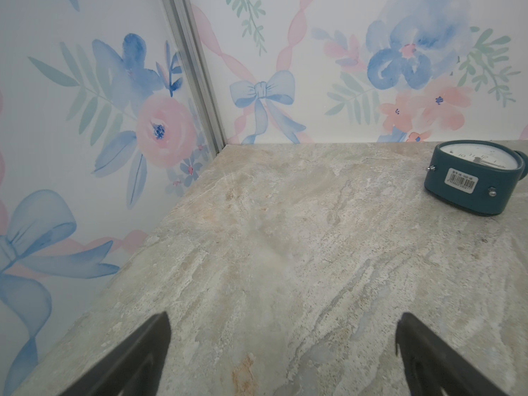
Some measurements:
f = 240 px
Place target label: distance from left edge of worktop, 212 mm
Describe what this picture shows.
Two dark gripper fingers reach over a mottled stone-look surface with a dark teal round-ended device at the right, in front of pale walls painted with pink and blue flowers, leaves and bows.

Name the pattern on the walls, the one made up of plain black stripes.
The walls don't have black stripes; they're decorated with pastel flowers, leaves and ribbon bows.

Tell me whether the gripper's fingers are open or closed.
The gripper's fingers are open, with a wide gap between them.

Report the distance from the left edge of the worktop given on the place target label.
The label gives 212 mm from the left edge of the worktop.

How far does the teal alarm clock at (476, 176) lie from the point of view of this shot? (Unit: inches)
about 10.2in

